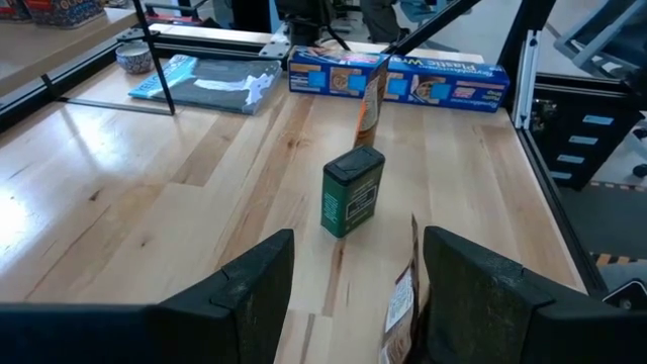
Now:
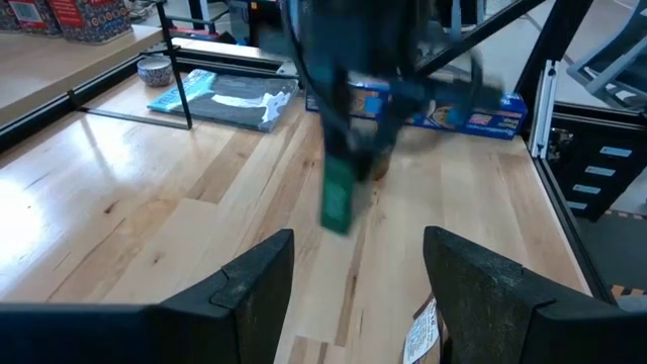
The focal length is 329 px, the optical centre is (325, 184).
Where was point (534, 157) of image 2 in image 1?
[517, 128]
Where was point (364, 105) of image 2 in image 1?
[347, 83]
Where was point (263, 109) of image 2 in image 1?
[246, 92]
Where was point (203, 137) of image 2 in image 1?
[187, 122]
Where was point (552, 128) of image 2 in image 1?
[535, 99]
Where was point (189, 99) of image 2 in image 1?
[171, 85]
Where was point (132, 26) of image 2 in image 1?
[105, 9]
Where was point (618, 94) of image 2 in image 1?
[604, 66]
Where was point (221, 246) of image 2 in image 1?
[208, 227]
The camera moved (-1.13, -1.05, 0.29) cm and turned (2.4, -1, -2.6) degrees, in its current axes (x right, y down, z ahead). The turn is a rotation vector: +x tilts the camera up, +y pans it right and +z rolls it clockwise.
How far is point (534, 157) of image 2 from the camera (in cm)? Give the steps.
Match in image 1: (517, 128)
Lens distortion: small
Without the rotation = (517, 128) rotated by (-2.4, 1, 2.6) degrees = (526, 150)
Disparity in x = 526 − 534 = -8 px, too small to triangulate
Estimated depth ≈ 50.1 cm
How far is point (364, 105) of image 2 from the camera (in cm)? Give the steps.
Match in image 1: (347, 83)
Lens distortion: small
Without the rotation = (347, 83) rotated by (-2.4, 1, 2.6) degrees = (357, 99)
Disparity in x = 357 − 364 = -7 px, too small to triangulate
Estimated depth ≈ 54.0 cm
